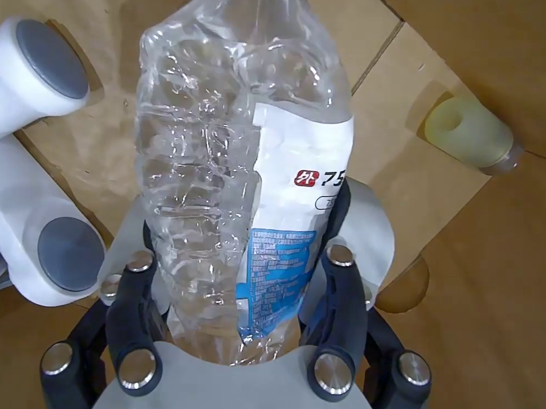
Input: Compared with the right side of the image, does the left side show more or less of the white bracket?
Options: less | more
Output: more
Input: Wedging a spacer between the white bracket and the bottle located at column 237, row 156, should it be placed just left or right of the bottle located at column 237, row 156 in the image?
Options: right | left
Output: left
